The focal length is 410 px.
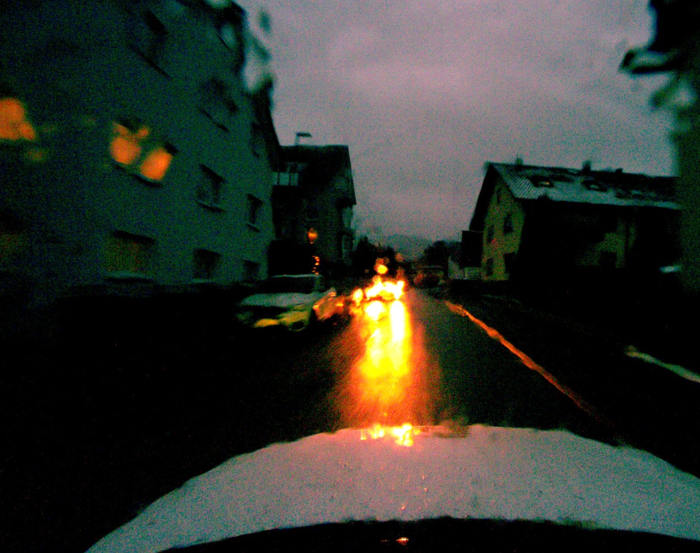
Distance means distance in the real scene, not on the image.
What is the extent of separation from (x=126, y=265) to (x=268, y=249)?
27.7ft

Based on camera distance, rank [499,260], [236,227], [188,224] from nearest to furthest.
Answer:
1. [188,224]
2. [236,227]
3. [499,260]

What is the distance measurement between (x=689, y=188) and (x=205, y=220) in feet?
43.4

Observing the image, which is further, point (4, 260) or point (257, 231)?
point (257, 231)

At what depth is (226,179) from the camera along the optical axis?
50.2 ft

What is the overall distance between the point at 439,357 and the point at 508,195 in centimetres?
2475

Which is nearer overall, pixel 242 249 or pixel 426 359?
pixel 426 359

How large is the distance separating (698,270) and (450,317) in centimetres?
877

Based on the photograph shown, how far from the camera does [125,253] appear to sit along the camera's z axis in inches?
431

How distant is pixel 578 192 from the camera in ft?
87.1

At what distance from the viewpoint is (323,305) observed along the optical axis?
1150 centimetres

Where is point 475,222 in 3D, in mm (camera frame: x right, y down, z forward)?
(11660, -4932, 36269)

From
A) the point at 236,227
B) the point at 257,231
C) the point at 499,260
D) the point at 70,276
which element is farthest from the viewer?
the point at 499,260

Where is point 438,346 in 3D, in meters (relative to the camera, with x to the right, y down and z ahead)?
(1.96, 1.53, 8.82)

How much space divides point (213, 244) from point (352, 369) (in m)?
9.12

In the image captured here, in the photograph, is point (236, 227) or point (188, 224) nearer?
point (188, 224)

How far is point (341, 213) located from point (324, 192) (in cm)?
428

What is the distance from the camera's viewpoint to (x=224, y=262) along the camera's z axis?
1539cm

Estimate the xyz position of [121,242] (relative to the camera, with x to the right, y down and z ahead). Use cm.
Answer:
(-522, -78, 1086)

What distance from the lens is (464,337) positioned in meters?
9.81

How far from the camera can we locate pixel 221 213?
15085 millimetres

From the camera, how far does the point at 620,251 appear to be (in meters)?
25.5

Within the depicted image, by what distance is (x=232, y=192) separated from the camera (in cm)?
1576
